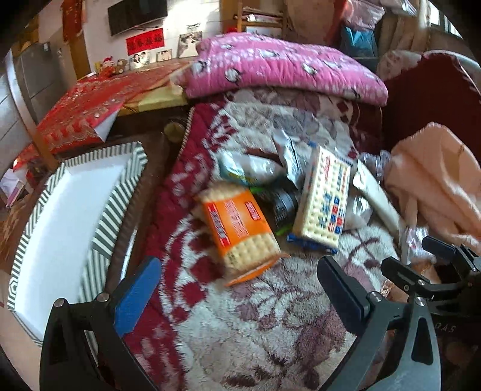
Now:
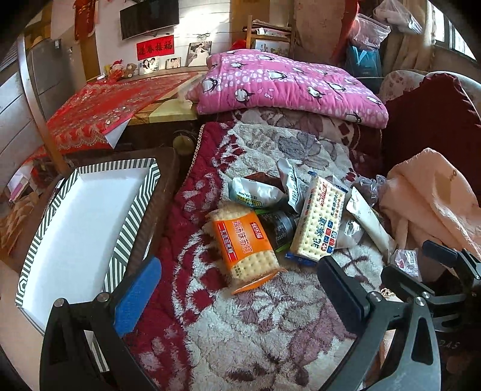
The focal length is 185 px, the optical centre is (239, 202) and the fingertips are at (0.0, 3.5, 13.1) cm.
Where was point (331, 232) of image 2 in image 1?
[338, 210]
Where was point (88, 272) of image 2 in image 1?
[73, 267]
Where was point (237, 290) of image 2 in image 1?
[232, 281]
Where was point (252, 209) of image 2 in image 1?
[247, 188]
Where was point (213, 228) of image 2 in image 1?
[203, 210]
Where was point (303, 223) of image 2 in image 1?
[305, 199]
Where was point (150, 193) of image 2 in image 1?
[135, 178]
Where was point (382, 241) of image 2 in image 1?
[392, 220]
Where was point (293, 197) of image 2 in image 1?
[292, 170]
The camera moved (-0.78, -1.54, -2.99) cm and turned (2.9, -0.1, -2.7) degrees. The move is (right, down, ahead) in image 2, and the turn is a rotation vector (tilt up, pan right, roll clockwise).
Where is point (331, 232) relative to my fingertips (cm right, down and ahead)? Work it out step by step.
Match in image 1: (338, 210)
Lens distortion: too large to triangulate
Depth by eye ≈ 21.6 cm
Right of the camera ≈ 11.8 cm
Down from the camera ≈ 3.9 cm
Offset = (right, down, depth) - fingertips = (11.8, 3.9, 21.6) - (0.0, 3.5, 13.1) = (11.8, 0.4, 8.5) cm
Between the fingers? no
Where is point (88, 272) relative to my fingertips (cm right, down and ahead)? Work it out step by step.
Match in image 1: (73, 267)
Lens distortion: too large to triangulate
Depth by eye ≈ 17.9 cm
Right of the camera ≈ -21.1 cm
Down from the camera ≈ 9.8 cm
Offset = (right, down, depth) - fingertips = (-21.1, 9.8, 17.9) - (0.0, 3.5, 13.1) = (-21.1, 6.3, 4.8) cm
Between the fingers? no
